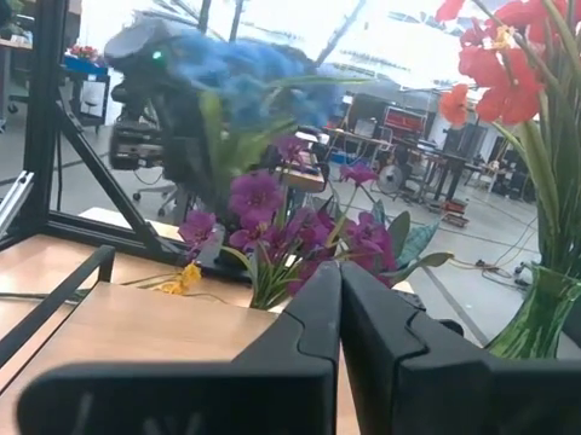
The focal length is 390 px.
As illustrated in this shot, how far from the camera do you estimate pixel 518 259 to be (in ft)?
12.125

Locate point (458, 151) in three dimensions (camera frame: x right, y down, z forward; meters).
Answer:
(1.799, -0.708, 4.146)

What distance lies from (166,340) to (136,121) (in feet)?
0.833

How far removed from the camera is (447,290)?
300.4cm

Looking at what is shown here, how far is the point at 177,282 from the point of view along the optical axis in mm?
657

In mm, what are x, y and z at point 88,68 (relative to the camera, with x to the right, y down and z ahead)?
(-2261, -1681, 4486)

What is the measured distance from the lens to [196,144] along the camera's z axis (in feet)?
1.500

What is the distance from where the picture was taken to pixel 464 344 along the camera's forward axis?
6.3 cm

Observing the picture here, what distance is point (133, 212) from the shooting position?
706mm

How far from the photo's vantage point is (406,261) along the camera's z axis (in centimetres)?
52.5

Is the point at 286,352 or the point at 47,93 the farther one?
the point at 47,93

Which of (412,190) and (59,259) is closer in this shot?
(59,259)

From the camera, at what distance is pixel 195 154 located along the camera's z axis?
458mm

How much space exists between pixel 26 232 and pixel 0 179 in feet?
8.903

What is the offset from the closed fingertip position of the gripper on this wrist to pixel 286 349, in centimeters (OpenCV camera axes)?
(-1.6, 0.3, -4.7)

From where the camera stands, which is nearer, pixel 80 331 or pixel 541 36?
pixel 541 36

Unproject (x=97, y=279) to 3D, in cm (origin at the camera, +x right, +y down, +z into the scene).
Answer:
(-16.5, 5.3, 34.4)

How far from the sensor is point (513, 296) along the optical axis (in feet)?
10.643

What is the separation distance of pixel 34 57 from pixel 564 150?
730mm

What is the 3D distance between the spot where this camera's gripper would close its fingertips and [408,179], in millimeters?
4208

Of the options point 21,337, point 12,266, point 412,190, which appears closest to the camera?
point 21,337

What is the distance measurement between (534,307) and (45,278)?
2.034ft

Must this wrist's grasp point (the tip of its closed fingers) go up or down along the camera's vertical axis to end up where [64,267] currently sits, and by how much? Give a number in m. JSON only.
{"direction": "down", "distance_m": 0.061}

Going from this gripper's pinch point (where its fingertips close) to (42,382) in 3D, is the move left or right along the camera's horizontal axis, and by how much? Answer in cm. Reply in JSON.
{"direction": "left", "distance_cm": 3.7}

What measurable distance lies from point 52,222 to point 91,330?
0.539 metres

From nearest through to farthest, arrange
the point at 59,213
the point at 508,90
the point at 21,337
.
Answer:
1. the point at 508,90
2. the point at 21,337
3. the point at 59,213

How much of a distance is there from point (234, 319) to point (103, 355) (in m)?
0.111
